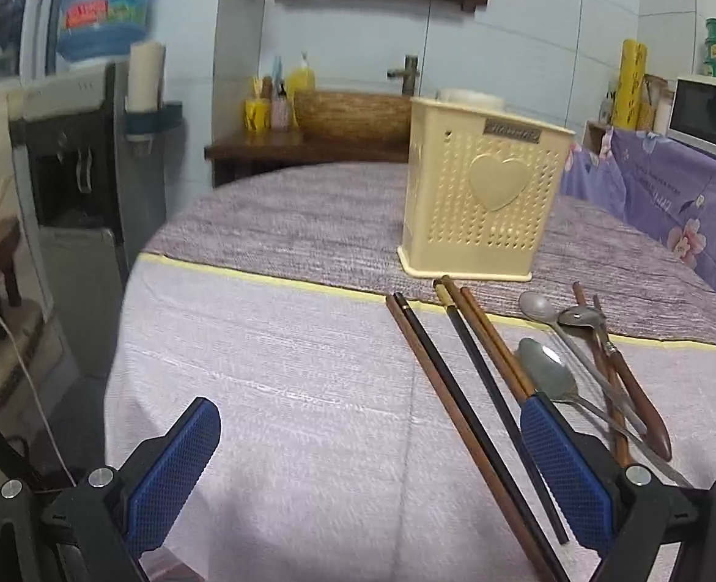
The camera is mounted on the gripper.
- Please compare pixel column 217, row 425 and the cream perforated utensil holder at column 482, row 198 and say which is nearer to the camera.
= pixel column 217, row 425
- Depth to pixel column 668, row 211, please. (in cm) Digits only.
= 75.5
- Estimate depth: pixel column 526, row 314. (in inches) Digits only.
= 11.5
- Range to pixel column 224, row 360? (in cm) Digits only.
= 22.6
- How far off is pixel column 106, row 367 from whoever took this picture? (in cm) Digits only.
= 99.4
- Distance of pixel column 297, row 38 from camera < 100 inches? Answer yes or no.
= yes
